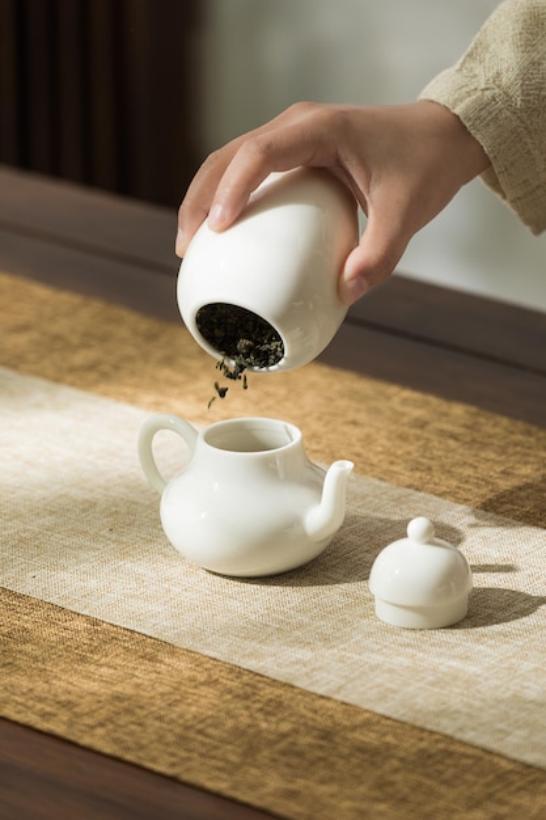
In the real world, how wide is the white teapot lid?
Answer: Around 5 centimeters.
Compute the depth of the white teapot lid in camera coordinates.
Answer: Around 114 centimeters.
